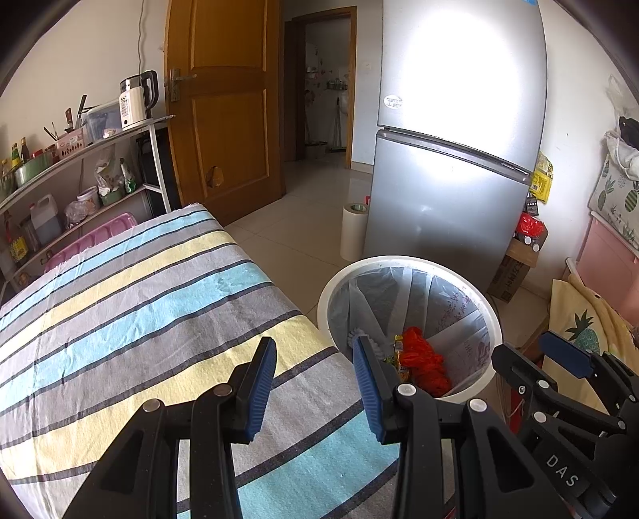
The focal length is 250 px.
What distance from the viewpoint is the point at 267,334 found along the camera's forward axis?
20.0cm

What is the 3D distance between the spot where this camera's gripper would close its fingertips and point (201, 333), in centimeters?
12.2

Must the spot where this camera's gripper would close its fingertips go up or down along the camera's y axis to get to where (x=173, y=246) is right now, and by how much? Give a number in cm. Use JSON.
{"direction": "up", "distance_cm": 8.3}

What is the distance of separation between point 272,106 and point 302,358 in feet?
5.222

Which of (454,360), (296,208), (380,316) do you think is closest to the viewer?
(454,360)

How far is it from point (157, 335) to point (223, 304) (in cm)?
7.4

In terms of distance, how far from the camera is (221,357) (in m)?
0.180

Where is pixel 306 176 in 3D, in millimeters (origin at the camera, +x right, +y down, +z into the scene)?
(-91, -967, 2163)

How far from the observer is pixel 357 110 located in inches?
78.92

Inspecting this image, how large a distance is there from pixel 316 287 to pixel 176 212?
0.671 m

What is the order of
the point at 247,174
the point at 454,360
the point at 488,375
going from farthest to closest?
the point at 247,174, the point at 454,360, the point at 488,375

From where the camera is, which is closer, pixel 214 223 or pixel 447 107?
pixel 214 223

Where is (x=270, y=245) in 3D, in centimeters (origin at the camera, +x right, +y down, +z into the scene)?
(-23.2, -17.2, 122.5)

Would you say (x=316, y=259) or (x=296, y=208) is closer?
(x=316, y=259)

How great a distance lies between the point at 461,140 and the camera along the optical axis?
0.482 m

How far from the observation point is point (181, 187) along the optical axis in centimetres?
104.6

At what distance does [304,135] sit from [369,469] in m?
3.187

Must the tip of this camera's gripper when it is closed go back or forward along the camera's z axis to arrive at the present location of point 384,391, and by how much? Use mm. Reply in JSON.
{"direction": "back", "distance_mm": 54}

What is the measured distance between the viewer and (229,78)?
35.93 inches

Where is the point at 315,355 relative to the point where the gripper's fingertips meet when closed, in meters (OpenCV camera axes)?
(0.000, 0.025, 0.055)

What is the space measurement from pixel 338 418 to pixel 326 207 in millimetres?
1585

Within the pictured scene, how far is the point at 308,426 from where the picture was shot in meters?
0.141

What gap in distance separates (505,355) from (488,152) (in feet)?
1.989

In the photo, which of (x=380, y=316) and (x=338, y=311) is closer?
(x=338, y=311)

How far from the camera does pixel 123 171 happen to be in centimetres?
84.8

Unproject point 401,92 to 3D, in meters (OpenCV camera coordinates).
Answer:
(0.235, -0.516, 0.500)

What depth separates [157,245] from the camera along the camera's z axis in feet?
1.021
